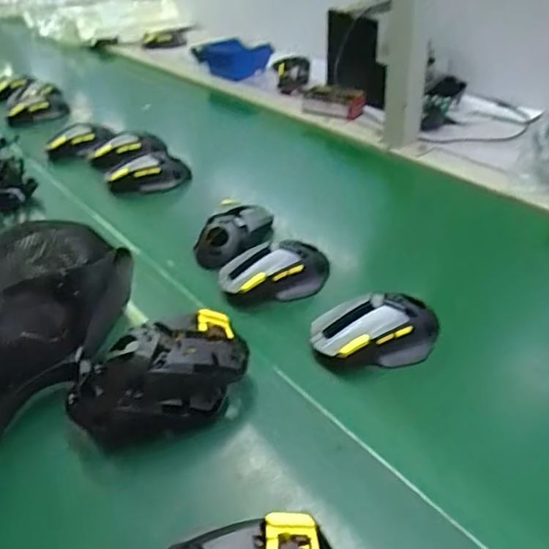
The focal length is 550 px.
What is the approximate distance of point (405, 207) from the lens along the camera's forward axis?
859 mm

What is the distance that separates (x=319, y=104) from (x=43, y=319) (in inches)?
23.50

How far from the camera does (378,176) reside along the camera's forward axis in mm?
860

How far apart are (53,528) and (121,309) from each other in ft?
0.692

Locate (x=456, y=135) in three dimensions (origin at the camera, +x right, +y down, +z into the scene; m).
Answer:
(0.270, -0.207, 0.820)

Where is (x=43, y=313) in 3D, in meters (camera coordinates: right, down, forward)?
(-0.207, 0.035, 0.495)

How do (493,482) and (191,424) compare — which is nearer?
(191,424)

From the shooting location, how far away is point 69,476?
1.339 ft

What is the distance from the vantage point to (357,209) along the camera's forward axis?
0.922 m

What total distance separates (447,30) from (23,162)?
679mm

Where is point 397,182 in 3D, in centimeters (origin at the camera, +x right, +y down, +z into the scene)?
(18.8, -14.0, 84.2)

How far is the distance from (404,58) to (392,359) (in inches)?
17.66

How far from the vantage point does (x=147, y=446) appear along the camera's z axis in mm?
413

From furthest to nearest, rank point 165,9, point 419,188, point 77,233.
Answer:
1. point 165,9
2. point 419,188
3. point 77,233

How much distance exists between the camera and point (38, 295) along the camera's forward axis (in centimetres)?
50.1

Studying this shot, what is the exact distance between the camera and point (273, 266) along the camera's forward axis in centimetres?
54.7

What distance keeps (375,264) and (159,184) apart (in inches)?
15.27

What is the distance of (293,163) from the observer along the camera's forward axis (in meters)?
0.997

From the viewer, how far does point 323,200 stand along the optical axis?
0.948 metres

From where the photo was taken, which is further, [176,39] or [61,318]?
[176,39]

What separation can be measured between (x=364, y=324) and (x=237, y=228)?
0.686 ft

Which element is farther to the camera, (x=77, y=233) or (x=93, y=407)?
(x=77, y=233)

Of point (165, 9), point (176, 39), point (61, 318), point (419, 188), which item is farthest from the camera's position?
point (165, 9)
